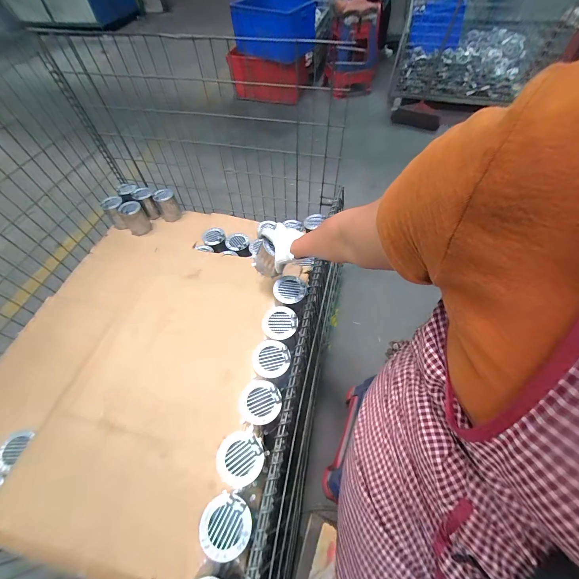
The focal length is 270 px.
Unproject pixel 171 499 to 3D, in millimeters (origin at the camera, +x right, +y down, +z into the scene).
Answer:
(-255, 454, 583)

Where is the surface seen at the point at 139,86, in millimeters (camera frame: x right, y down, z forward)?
(-480, -649, 863)

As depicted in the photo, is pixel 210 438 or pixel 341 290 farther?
pixel 341 290

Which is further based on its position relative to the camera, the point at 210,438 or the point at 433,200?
the point at 210,438

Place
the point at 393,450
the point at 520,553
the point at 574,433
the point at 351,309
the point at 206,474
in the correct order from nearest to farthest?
the point at 574,433 → the point at 520,553 → the point at 393,450 → the point at 206,474 → the point at 351,309

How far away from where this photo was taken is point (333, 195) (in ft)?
3.364

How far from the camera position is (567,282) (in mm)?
133

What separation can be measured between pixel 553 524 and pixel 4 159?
133.6 centimetres

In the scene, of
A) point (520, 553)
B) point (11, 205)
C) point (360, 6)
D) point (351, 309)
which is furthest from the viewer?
point (360, 6)

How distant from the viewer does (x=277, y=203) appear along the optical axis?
3.902 ft

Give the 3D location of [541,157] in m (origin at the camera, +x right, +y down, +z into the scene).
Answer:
(0.122, -0.064, 0.131)

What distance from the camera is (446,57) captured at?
175.3cm

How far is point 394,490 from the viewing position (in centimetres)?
32.8

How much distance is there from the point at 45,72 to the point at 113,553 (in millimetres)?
1333

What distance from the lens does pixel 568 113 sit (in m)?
0.128

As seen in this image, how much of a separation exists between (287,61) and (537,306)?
8.820 ft

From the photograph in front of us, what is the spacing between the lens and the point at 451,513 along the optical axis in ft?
0.843

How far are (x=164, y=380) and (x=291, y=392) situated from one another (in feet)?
1.126

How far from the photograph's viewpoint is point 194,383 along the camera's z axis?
713 mm

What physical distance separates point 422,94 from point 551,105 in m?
2.347

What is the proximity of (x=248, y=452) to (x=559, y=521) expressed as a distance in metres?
0.446

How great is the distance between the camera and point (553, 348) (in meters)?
0.142

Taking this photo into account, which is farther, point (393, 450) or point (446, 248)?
point (393, 450)
